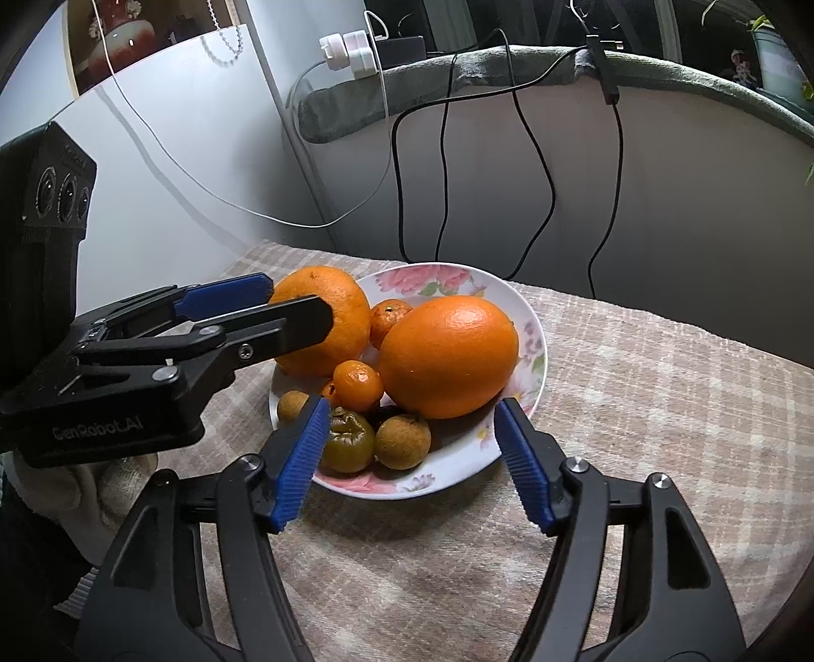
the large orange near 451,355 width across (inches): 2.8
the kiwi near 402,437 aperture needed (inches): 1.1
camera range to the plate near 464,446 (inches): 5.8
